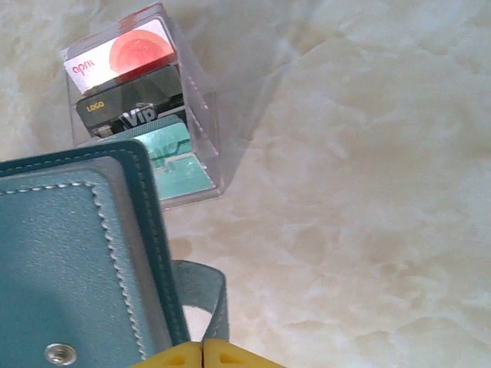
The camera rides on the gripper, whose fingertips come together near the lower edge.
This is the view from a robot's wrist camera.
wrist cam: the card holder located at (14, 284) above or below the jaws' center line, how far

19 millimetres up.

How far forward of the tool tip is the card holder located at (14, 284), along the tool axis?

6 millimetres.

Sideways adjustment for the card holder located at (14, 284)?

47 millimetres left.

